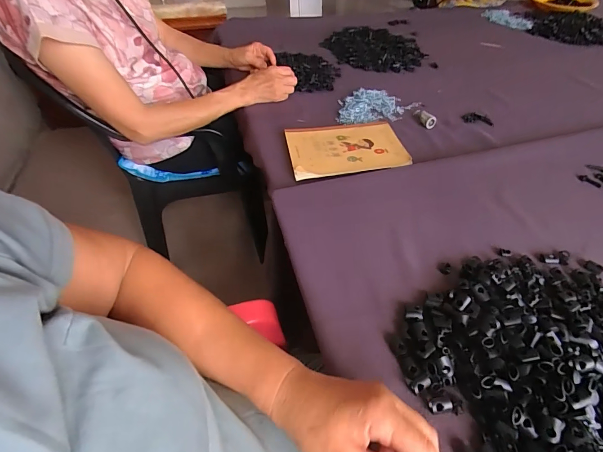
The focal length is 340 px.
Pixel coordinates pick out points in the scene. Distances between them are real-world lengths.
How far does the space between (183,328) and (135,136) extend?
1.759 feet

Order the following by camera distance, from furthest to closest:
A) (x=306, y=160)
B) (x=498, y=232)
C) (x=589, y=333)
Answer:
(x=306, y=160) > (x=498, y=232) > (x=589, y=333)

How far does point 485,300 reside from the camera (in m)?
0.368

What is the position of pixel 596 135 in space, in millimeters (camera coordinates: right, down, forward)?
(601, -185, 645)

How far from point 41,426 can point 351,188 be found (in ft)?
1.468

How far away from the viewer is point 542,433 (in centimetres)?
27.6

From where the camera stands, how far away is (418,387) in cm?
32.4

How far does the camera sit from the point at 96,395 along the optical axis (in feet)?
0.626

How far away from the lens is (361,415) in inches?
9.53

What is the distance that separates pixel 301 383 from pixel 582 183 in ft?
1.903

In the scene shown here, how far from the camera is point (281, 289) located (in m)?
0.871

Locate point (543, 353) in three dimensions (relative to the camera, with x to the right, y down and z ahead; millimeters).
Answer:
(236, 124, 313)

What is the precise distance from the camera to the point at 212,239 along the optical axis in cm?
143.8

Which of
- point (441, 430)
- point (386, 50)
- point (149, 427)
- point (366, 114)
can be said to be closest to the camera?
point (149, 427)

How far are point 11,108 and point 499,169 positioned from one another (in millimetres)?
1907

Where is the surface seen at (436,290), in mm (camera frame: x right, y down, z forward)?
(163, 78, 400)

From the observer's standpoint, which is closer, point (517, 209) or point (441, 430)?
point (441, 430)

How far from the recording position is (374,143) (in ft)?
2.105

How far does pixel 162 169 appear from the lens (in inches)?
36.42

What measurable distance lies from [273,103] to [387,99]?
0.260 meters

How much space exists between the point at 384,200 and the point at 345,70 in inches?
21.30

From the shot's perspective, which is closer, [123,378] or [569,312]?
[123,378]
